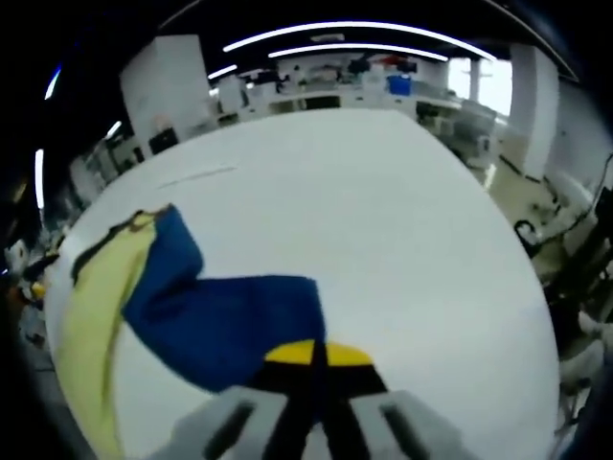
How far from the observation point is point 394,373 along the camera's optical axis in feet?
0.30

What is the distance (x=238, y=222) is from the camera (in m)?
0.21

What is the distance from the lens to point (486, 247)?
5.21 inches

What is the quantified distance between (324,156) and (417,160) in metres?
0.14

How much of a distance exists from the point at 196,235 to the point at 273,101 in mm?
2295

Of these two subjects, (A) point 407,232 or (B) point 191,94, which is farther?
(B) point 191,94

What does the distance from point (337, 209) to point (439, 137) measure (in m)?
2.20

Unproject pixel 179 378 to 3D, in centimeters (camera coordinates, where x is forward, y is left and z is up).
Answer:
(10.0, 9.9, -9.6)

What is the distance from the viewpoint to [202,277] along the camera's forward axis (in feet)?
0.54

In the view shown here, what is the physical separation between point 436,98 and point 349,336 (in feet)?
8.80

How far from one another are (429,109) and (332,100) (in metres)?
1.42

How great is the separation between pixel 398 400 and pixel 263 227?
18.1 centimetres

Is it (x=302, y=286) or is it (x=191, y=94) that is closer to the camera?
(x=302, y=286)

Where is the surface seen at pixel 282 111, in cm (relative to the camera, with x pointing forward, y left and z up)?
(211.1, 41.1, 171.5)

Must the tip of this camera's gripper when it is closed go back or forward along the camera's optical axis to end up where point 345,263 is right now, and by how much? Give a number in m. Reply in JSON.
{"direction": "forward", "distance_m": 0.023}

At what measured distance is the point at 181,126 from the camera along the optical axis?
2015 mm

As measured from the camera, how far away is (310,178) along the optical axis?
0.810ft

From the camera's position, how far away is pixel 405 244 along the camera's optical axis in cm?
15.2

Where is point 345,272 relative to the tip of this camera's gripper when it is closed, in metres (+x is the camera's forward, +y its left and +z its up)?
(0.017, -0.011, 0.037)

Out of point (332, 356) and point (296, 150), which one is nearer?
point (332, 356)

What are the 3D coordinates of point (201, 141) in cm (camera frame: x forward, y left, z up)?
(67.0, 47.8, 44.8)

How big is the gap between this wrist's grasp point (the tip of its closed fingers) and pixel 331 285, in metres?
0.03

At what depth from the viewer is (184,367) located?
106mm

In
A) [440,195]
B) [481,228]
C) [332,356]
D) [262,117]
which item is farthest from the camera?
[262,117]

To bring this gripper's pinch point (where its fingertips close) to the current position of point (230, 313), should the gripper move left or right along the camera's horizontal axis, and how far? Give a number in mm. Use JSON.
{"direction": "left", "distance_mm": 72}

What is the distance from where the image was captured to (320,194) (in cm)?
21.9

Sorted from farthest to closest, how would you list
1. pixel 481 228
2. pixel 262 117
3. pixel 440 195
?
pixel 262 117, pixel 440 195, pixel 481 228
